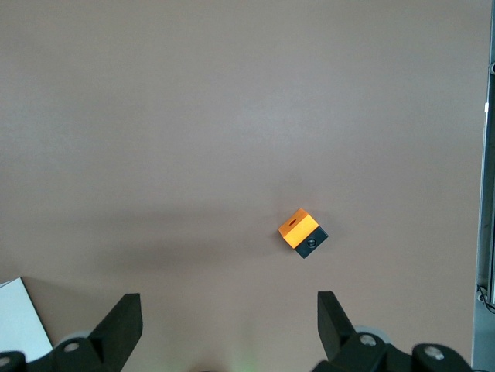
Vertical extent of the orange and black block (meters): 0.08
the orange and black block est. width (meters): 0.09
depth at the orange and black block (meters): 0.61
